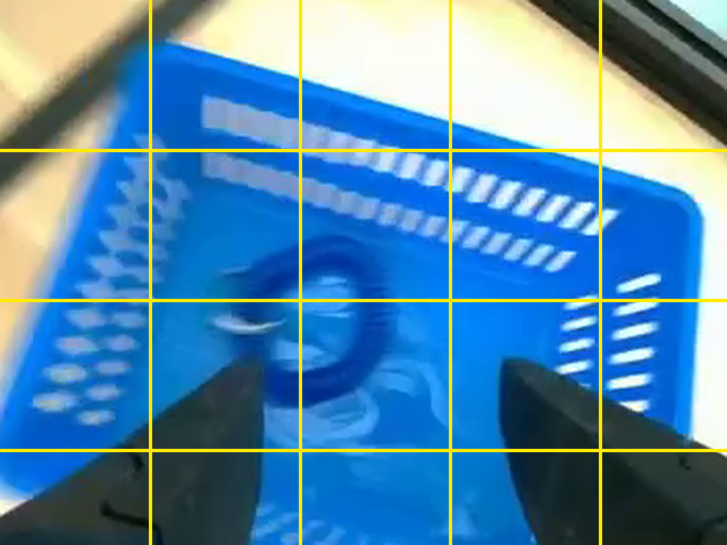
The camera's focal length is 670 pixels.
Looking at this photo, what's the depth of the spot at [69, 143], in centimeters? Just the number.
21.5
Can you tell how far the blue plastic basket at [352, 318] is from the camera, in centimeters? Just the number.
21.2
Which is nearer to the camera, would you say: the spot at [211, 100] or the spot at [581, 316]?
spot at [211, 100]
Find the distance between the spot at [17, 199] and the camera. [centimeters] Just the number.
20.7
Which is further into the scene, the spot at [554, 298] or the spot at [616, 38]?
spot at [616, 38]
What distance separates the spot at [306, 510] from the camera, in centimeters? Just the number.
19.3
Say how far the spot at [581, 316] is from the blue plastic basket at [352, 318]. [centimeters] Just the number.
7.0
